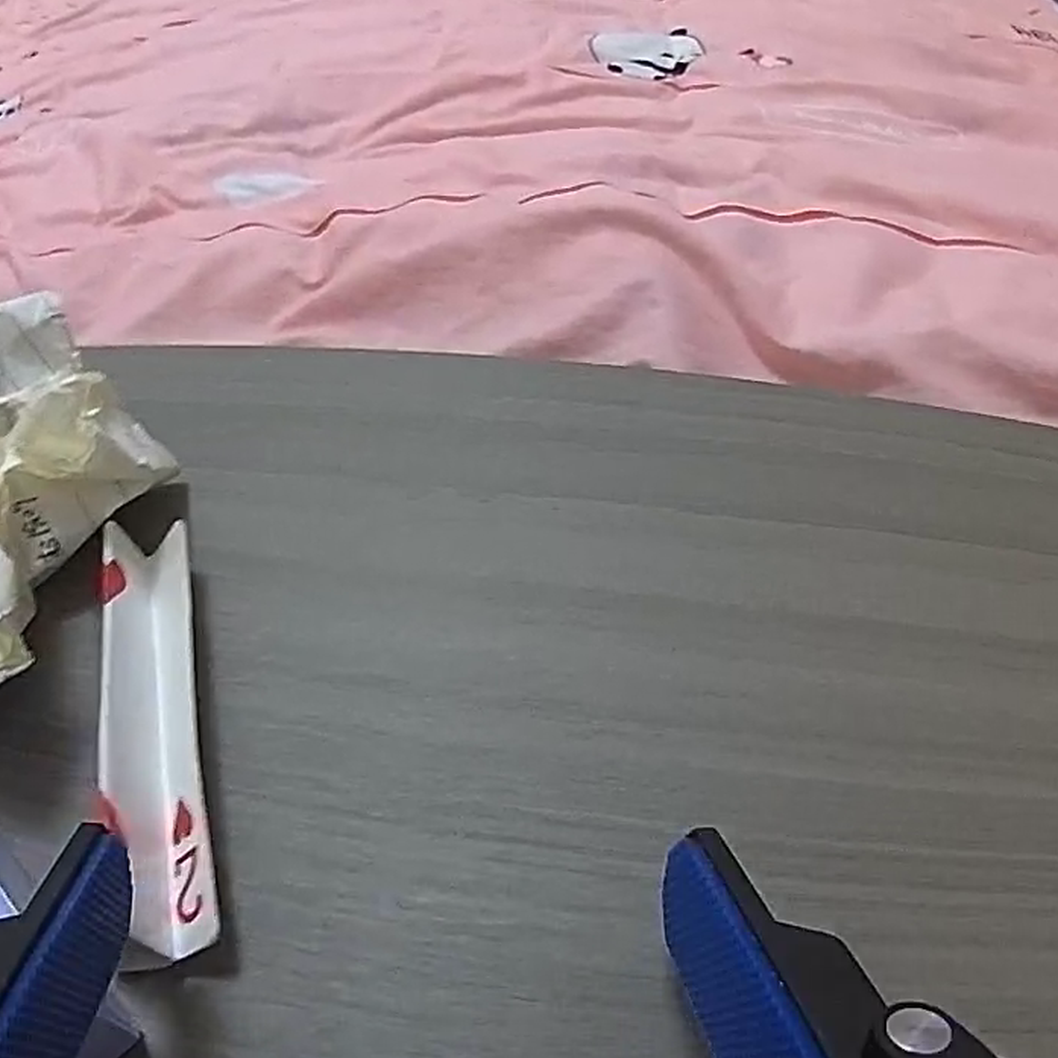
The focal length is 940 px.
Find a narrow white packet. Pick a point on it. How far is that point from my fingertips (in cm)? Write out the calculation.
Where the fingertips would meet: pixel (405, 858), depth ≈ 12.9 cm
Narrow white packet: pixel (157, 739), depth ≈ 15.0 cm
Ahead = object depth − fingertip depth = 15.0 − 12.9 = 2.1 cm
Right of the fingertips ≈ -4.1 cm
Down from the fingertips ≈ -1.4 cm
Total distance = √(ahead² + right² + down²) = √(2.1² + (-4.1)² + (-1.4)²) = 4.8 cm
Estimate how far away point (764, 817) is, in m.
0.138
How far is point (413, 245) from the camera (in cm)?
41.4
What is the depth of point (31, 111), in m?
0.685
